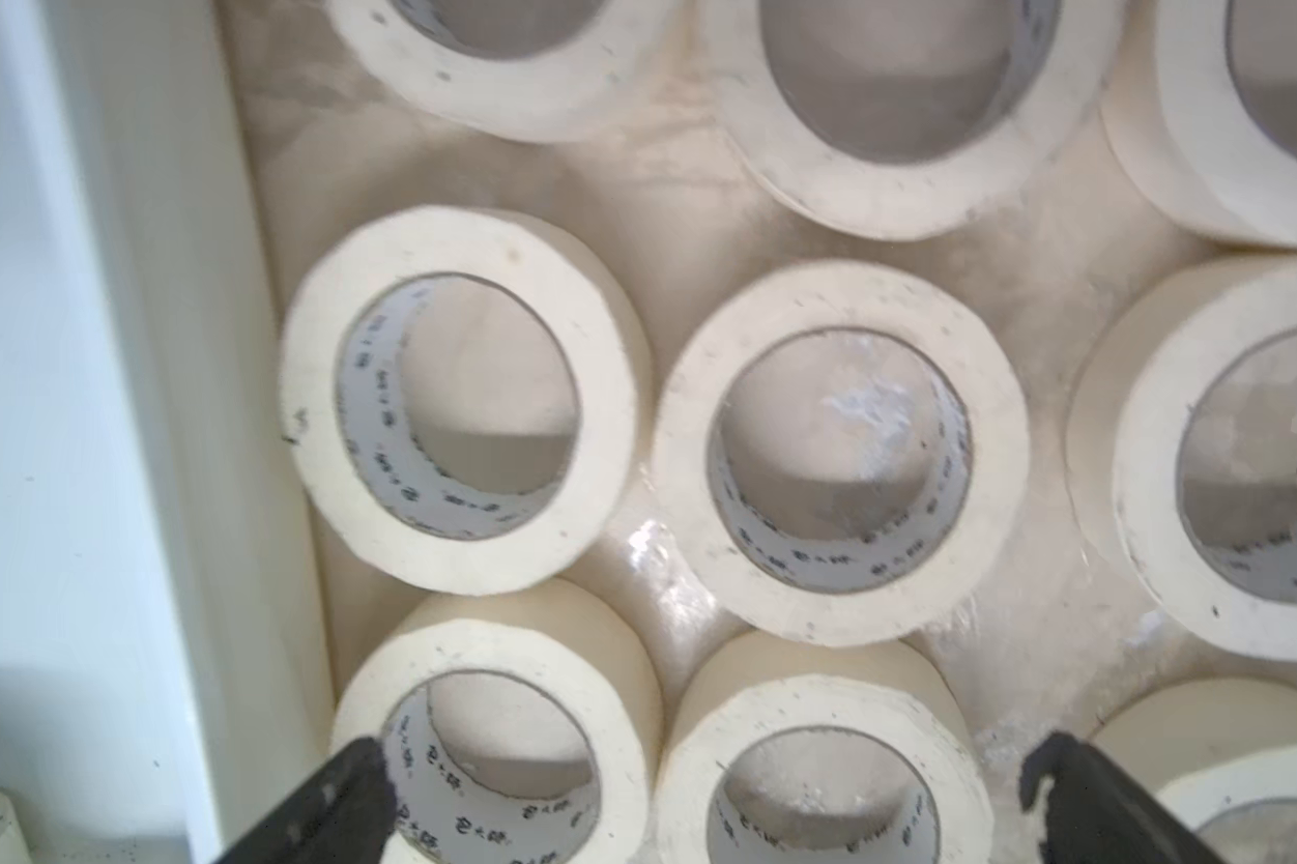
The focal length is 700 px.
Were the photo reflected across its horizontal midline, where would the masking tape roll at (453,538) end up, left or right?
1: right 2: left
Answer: 2
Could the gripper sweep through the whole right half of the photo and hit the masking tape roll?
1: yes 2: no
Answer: 2
